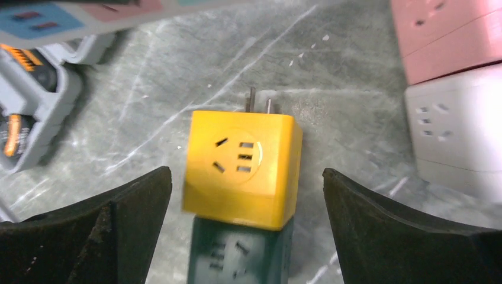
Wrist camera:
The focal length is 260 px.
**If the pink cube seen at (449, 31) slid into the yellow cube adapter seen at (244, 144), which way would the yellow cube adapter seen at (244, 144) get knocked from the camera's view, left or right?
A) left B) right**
A

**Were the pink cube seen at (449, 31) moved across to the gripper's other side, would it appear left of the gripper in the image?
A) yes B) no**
A

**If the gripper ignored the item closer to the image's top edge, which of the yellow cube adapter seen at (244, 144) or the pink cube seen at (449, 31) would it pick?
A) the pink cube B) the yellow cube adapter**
B

